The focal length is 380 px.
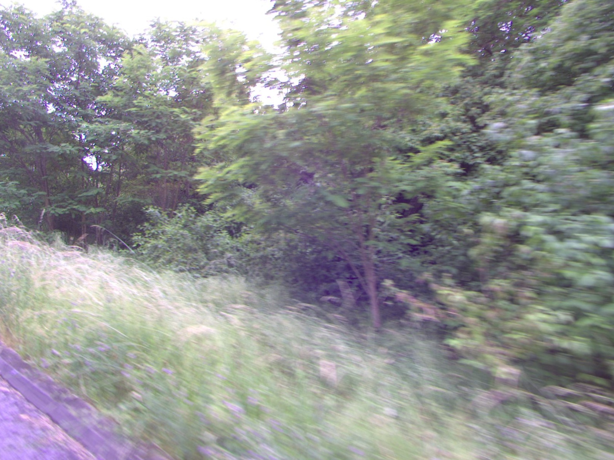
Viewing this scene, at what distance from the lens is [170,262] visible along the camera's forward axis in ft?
22.4

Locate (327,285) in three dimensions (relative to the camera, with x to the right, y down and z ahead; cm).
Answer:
(32, 84, 596)

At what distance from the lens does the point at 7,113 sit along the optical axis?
24.0ft

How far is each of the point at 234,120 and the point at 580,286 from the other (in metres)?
2.88

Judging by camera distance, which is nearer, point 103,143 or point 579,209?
point 579,209

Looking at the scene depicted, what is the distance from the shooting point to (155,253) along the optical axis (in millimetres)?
7175

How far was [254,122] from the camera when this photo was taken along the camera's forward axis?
334cm

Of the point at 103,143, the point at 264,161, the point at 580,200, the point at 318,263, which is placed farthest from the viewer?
the point at 103,143

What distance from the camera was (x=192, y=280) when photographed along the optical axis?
559 centimetres

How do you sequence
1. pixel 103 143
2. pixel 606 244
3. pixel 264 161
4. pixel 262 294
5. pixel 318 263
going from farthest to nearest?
1. pixel 103 143
2. pixel 318 263
3. pixel 262 294
4. pixel 264 161
5. pixel 606 244

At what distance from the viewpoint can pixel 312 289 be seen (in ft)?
21.6

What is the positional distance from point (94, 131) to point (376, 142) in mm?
6904

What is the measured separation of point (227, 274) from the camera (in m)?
6.94

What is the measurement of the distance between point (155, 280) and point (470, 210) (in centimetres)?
445

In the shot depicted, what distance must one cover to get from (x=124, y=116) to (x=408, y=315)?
748cm

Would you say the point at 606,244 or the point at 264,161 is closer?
the point at 606,244

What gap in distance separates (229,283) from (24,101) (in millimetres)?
5745

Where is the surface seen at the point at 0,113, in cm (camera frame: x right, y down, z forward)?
(-638, -233, 798)

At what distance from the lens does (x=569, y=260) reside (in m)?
2.57

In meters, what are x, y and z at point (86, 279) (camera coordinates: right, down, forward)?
(-3.25, 0.71, 5.58)

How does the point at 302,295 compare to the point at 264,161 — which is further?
the point at 302,295

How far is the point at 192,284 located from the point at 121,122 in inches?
190

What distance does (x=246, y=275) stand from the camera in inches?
296
